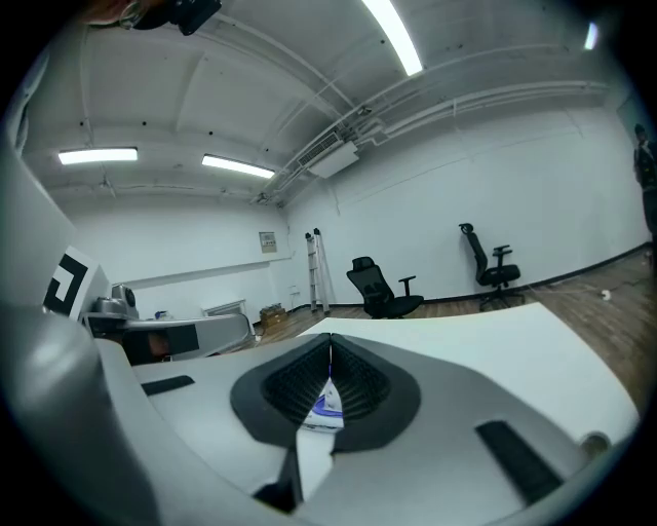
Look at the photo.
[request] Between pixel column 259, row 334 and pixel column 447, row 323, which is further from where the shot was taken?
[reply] pixel column 259, row 334
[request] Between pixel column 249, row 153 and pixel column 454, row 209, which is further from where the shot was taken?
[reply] pixel column 249, row 153
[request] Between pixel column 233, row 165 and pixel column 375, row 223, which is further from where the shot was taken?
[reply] pixel column 375, row 223
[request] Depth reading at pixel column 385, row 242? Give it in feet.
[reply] 8.7ft
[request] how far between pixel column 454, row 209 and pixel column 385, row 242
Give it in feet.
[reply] 4.1ft
